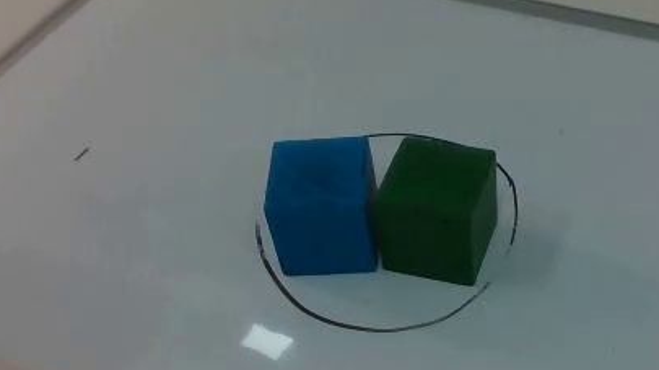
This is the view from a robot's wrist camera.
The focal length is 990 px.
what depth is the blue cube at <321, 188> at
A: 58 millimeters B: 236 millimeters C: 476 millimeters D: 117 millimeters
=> C: 476 millimeters
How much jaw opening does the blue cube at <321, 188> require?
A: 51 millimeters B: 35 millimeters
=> A: 51 millimeters
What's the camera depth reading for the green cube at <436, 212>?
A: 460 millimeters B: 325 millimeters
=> A: 460 millimeters
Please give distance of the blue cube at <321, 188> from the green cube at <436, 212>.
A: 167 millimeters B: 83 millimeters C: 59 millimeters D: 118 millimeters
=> C: 59 millimeters
